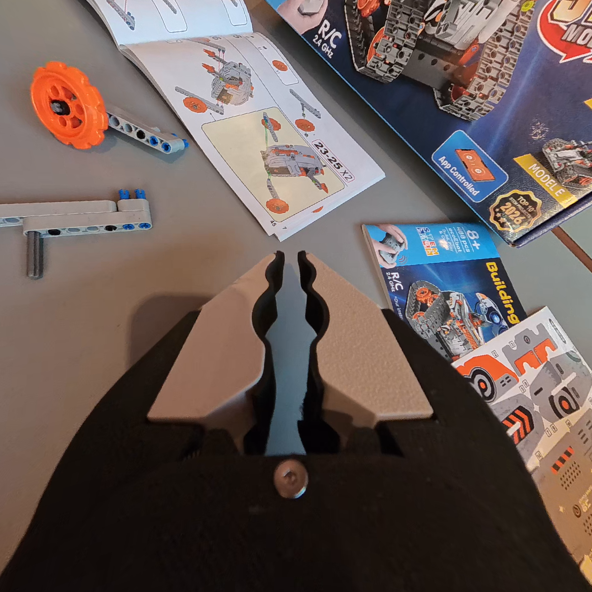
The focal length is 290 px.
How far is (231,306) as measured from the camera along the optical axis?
0.320 ft

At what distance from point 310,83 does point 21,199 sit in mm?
240

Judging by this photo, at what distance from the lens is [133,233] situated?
0.16 metres

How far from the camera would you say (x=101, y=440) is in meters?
0.06

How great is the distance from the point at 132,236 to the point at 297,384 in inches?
4.78

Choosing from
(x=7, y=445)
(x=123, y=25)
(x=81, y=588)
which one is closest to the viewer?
(x=81, y=588)

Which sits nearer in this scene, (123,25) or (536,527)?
(536,527)

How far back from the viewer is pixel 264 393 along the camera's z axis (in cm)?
7.4

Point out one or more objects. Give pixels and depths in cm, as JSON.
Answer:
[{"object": "open instruction booklet", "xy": [250, 123], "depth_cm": 20.9}, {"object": "blue kit box", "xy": [472, 49], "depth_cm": 18.6}, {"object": "sticker sheet", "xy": [564, 418], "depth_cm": 20.3}, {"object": "short grey beam", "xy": [134, 129], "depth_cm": 16.3}, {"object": "small blue booklet", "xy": [446, 281], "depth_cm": 21.3}]

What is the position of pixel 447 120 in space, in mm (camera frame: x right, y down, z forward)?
(114, -133, 208)

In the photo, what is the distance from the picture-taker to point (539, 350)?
21.9cm

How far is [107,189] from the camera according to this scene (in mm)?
160

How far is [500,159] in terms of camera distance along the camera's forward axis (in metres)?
0.20

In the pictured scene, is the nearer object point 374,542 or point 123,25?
point 374,542

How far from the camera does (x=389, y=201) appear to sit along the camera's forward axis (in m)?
0.23

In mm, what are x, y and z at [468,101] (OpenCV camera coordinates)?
(124, -140, 198)

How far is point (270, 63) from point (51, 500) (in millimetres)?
297

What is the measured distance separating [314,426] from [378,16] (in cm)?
28.8
